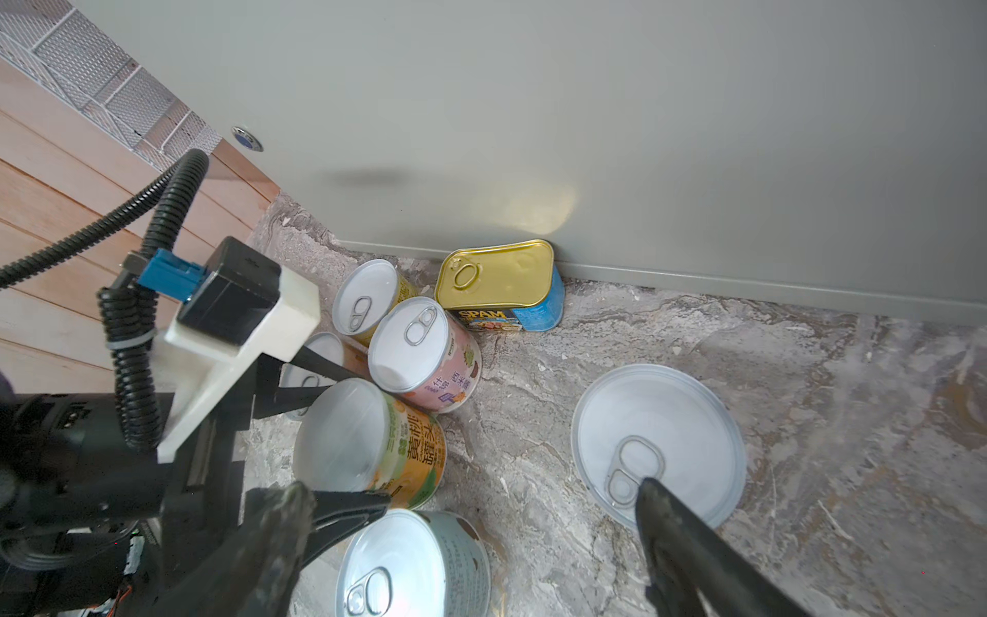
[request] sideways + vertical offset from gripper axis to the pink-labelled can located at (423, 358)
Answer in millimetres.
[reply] left 32 millimetres, down 63 millimetres
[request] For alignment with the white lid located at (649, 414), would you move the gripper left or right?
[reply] right
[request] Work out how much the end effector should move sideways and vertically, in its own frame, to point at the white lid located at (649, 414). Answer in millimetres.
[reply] right 93 millimetres, down 39 millimetres
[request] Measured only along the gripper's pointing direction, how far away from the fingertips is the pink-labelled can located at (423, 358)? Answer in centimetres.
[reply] 15.1 centimetres
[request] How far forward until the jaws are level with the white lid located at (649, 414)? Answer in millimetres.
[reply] 69 millimetres
